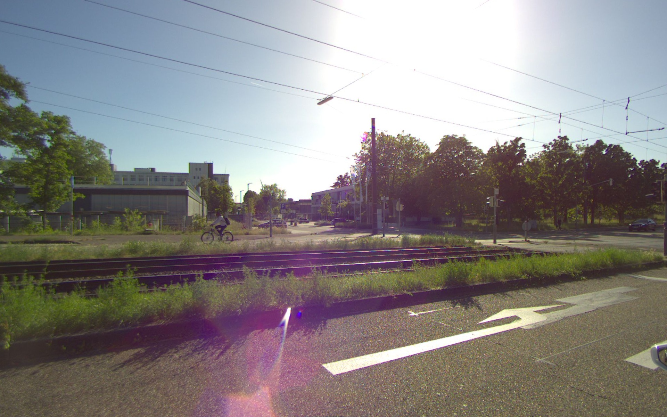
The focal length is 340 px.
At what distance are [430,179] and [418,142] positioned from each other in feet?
63.8

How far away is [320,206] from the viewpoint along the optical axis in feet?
230

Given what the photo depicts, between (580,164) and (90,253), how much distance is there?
60110 mm

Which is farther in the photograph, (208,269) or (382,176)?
(382,176)

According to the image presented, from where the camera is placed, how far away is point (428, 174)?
1834 inches

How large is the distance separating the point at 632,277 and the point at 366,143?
57.9 meters

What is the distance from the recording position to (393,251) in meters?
12.8

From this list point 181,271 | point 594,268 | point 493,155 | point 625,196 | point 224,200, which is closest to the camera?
point 181,271

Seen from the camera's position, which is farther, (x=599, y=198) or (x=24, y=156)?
(x=599, y=198)

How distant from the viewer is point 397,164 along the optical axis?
60.1 metres

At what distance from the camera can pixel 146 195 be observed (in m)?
41.9

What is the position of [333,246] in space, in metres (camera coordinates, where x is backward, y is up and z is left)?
(-14.29, -1.43, 0.11)

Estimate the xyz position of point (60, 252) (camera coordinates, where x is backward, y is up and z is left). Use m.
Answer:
(-10.07, -1.17, 8.10)

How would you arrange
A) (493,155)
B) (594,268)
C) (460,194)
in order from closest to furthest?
(594,268) → (493,155) → (460,194)

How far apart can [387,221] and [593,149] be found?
37448 mm

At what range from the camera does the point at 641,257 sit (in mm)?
11548

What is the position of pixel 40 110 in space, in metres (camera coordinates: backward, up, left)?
(-21.91, 6.19, 18.91)

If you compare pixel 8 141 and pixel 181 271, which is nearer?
pixel 181 271

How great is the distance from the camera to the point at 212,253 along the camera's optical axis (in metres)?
11.6

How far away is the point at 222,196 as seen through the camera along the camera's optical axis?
104ft

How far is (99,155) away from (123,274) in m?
89.2

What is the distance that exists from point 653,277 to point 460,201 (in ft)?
123

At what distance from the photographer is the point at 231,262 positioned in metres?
9.74
